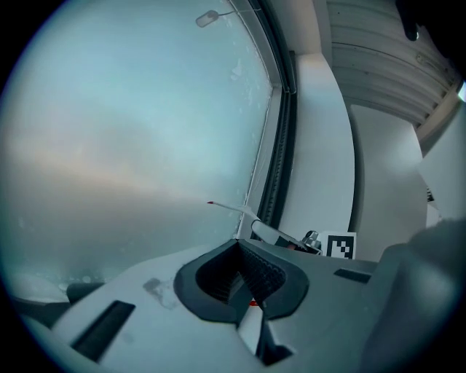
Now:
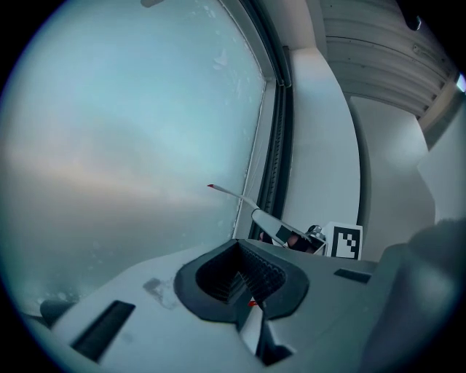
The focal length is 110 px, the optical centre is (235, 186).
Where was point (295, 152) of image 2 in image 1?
[297, 155]
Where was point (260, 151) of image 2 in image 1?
[265, 153]
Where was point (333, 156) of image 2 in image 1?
[331, 161]
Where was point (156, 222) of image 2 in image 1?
[181, 210]
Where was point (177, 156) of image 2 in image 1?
[201, 156]
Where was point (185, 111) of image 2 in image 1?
[208, 118]
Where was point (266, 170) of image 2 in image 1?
[270, 170]
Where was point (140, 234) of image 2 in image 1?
[167, 219]
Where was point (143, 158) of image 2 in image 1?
[176, 156]
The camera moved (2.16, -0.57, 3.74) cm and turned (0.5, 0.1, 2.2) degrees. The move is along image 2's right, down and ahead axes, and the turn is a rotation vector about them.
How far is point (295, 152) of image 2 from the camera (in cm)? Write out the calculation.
Match in image 1: (297, 155)
Lens distortion: too large to triangulate
Depth by eye ≈ 36.0 cm
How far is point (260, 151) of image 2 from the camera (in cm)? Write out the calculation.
Match in image 1: (265, 153)
Lens distortion: small
Without the rotation = (265, 153) rotated by (-0.5, -0.1, -2.2) degrees = (263, 153)
Disparity in x = 263 - 260 = 3 px, too small to triangulate
Depth by eye ≈ 33.5 cm
